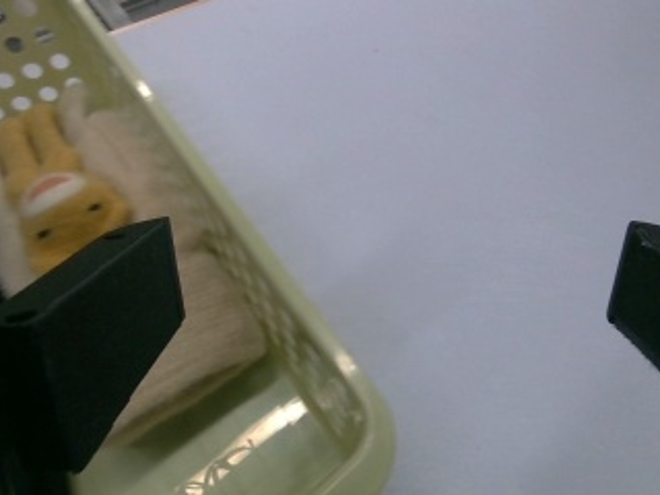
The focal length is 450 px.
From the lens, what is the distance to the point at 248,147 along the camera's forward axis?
0.282m

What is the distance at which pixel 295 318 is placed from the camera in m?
0.137

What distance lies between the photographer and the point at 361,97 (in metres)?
0.307

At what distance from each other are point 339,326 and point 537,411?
0.322 feet

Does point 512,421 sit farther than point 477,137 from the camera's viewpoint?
No

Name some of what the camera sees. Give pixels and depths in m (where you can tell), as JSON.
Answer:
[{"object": "cream fuzzy cloth", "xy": [192, 310]}, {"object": "flat light grey table mat", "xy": [508, 155], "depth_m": 0.276}]

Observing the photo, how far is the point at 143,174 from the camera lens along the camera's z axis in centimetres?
20.8

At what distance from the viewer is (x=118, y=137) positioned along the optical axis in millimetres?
227

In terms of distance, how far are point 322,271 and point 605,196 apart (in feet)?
0.581

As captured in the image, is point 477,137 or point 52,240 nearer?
point 52,240

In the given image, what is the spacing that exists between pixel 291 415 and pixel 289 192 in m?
0.125

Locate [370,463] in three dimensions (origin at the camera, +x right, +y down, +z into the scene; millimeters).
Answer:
(10, 53, 110)

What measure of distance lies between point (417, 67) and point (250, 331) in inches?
9.42

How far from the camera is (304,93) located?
309 millimetres

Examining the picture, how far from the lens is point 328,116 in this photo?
29.6 cm

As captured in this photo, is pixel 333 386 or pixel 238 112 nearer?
pixel 333 386

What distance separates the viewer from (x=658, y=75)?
31.9cm

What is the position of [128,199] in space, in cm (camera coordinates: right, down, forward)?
(-8.4, -2.0, 19.6)
